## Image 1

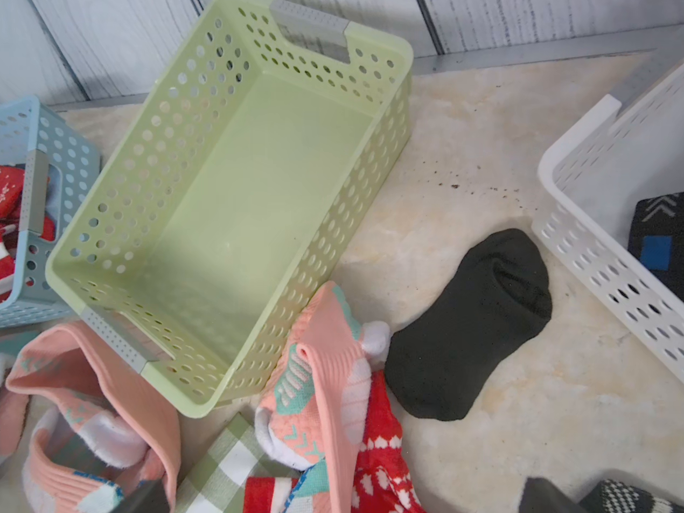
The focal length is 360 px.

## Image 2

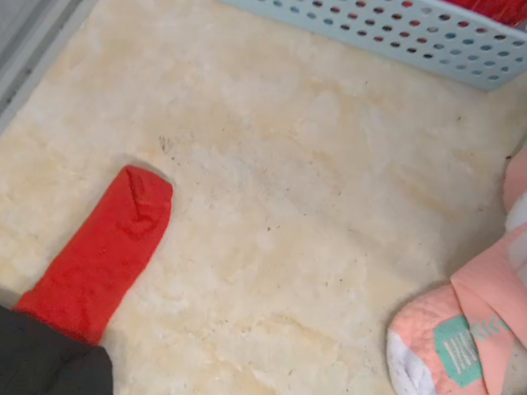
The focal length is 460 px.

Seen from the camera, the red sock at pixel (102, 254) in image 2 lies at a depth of 32.6 cm.
